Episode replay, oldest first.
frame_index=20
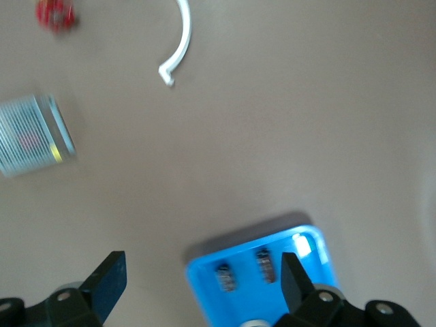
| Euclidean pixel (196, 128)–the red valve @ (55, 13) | 10 inches |
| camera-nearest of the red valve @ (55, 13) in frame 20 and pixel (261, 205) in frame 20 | The red valve @ (55, 13) in frame 20 |
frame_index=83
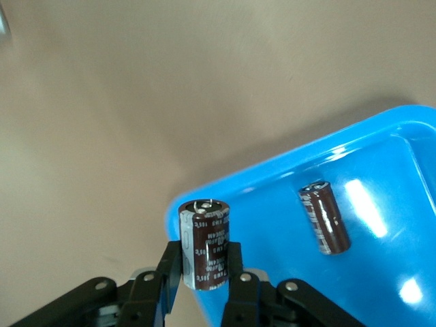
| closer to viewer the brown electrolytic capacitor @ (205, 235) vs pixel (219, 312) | The brown electrolytic capacitor @ (205, 235) |
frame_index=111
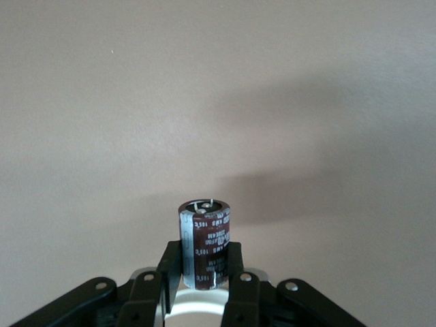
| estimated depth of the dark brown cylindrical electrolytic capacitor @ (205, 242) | 6 inches |
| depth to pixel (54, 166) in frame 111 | 10 inches |
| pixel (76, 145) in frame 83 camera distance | 12 inches |
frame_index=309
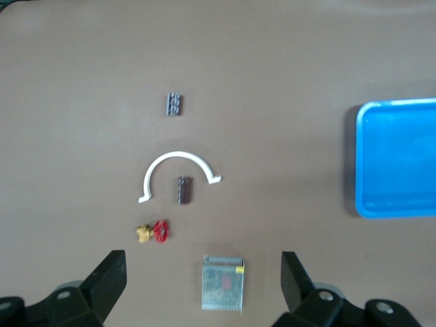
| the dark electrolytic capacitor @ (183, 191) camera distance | 24 inches |
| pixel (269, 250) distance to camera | 26 inches |
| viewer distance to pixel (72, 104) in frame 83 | 12 inches |
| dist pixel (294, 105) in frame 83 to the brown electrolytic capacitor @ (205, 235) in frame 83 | 6 inches |
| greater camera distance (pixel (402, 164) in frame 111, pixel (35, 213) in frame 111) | Pixel (35, 213) in frame 111 |
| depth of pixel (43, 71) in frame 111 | 9 inches |
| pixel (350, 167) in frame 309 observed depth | 24 inches |
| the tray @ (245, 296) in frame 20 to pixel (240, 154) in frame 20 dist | 12 inches |
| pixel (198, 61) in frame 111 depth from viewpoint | 9 inches |
